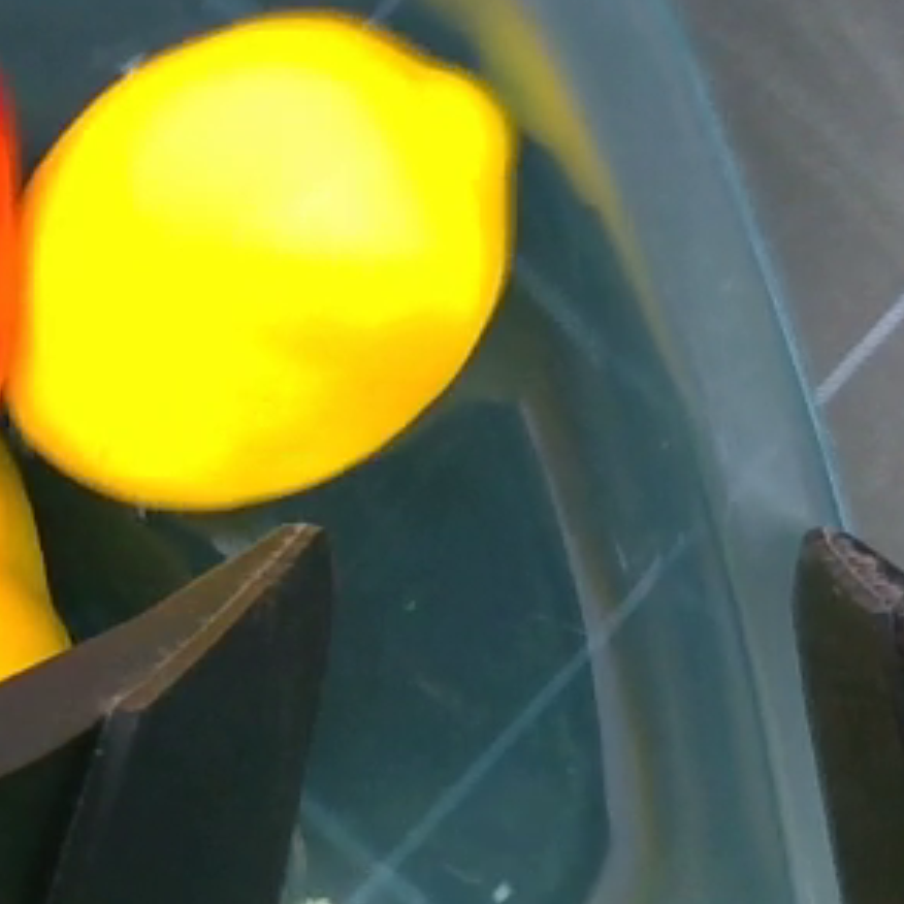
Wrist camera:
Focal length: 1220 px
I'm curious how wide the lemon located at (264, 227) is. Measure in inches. 2.7 inches
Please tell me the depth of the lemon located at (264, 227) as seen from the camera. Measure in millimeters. 165 millimeters
